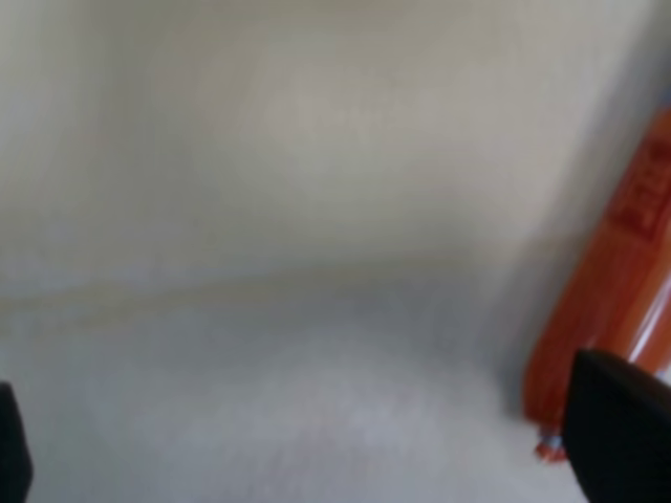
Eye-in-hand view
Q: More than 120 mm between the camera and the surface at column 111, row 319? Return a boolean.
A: true
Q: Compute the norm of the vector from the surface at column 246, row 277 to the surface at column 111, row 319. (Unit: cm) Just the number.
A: 4.3
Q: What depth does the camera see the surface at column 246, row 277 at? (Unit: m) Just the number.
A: 0.179
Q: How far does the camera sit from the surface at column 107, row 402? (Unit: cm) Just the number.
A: 19.1
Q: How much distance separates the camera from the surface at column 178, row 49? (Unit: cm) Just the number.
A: 17.5
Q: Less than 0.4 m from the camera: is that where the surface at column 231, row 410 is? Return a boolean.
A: true
